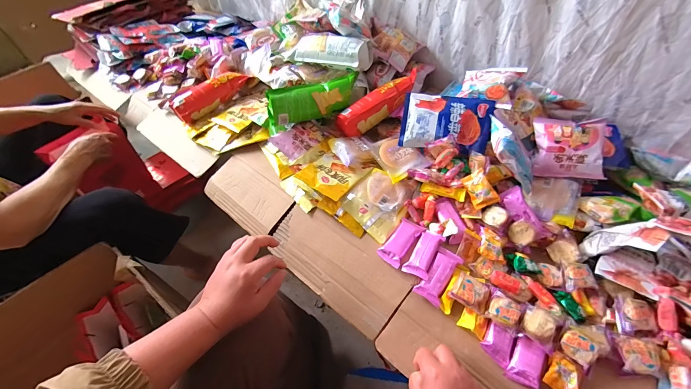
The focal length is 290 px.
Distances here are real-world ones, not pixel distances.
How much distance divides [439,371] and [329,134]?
502mm

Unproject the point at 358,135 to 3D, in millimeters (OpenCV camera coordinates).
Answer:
(30, -134, 665)

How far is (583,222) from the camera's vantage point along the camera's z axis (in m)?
0.52

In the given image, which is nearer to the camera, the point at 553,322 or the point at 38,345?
the point at 553,322

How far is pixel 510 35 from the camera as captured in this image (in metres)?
0.62

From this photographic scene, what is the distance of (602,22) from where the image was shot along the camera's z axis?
515 millimetres

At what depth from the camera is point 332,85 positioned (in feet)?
2.11

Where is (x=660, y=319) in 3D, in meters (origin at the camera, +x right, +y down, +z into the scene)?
(0.451, 0.179, 0.422)

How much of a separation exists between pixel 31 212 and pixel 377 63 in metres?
0.83

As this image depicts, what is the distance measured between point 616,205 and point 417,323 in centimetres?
40.1

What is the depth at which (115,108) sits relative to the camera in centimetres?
95.1

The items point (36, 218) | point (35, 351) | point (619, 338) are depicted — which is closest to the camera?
point (619, 338)

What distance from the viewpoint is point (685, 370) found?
1.256 ft

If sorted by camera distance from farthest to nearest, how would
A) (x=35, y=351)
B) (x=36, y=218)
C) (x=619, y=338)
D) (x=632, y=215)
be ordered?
(x=35, y=351), (x=36, y=218), (x=632, y=215), (x=619, y=338)

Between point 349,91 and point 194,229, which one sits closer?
point 349,91

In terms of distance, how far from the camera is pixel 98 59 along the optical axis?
978 millimetres

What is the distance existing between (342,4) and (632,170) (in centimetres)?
76.6

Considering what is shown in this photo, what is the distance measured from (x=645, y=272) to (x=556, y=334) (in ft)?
0.60

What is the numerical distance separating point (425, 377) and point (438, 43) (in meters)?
0.73

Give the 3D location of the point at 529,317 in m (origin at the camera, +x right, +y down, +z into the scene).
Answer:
(0.269, 0.180, 0.429)

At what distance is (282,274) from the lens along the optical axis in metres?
0.45

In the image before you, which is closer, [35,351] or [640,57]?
[640,57]

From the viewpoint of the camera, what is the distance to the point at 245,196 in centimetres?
64.9
